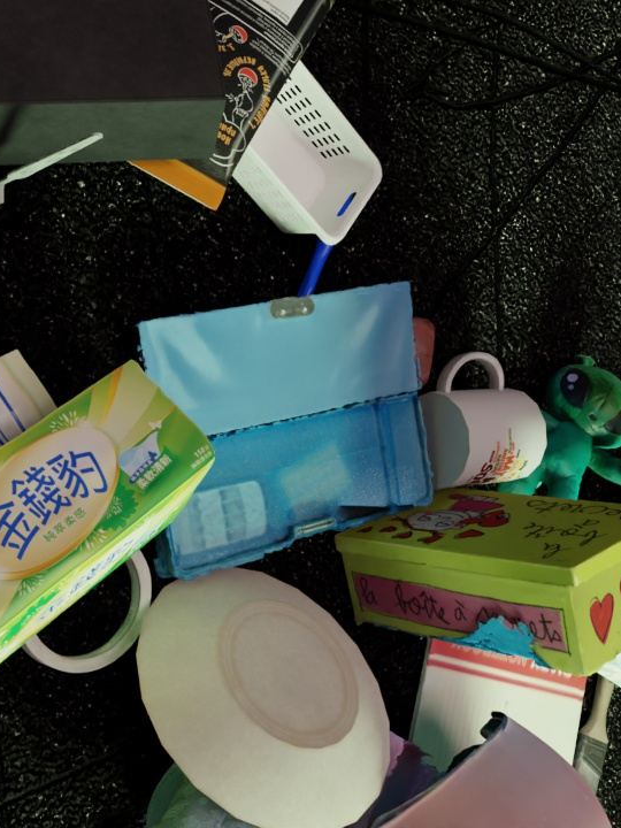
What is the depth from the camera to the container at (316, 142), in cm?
73.8
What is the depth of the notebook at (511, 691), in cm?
89.5
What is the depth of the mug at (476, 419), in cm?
83.3
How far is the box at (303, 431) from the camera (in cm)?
73.8
